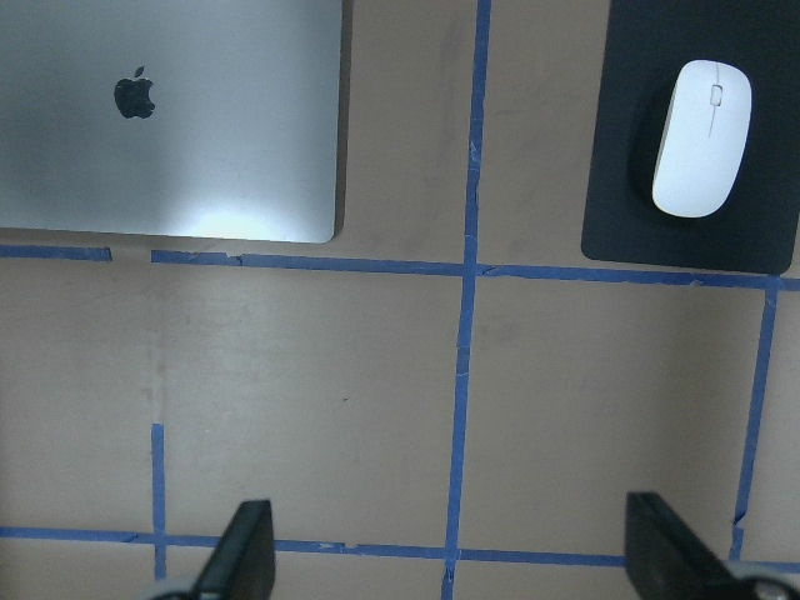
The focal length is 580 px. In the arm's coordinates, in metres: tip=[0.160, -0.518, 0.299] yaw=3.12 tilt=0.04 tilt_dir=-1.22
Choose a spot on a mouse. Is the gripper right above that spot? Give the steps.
Mouse: at (703, 138)
Spot straight below the gripper: (424, 344)
Gap right in the image ≈ 0.201 m
Gap up in the image ≈ 0.150 m
Image right, in the arm's axes = (cos(yaw), sin(yaw)) = (cos(3.12), sin(3.12)) = (-1.000, 0.022)
Image up, in the arm's axes = (-sin(yaw), cos(yaw)) = (-0.022, -1.000)
Move = gap right * image right + gap up * image up = 0.201 * (-1.000, 0.022) + 0.150 * (-0.022, -1.000) = (-0.204, -0.146) m
Goal = tip + move = (0.160, -0.518) + (-0.204, -0.146) = (-0.044, -0.664) m
Distance to move = sqrt((-0.204)^2 + (-0.146)^2) = 0.251 m
Lined up (within 0.02 m)? 0.251 >= 0.02, so no
